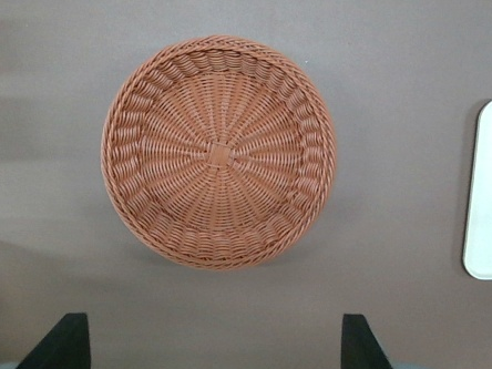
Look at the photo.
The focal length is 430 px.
Side offset from my fingertips to the round reddish-brown woven wicker basket located at <217, 155>?
A. 30 mm to the left
B. 30 mm to the right
A. 30 mm to the left
Measured only along the gripper's pointing direction, how far away from the fingertips is the round reddish-brown woven wicker basket located at <217, 155>?
A. 241 mm
B. 423 mm
C. 742 mm
D. 138 mm
B. 423 mm
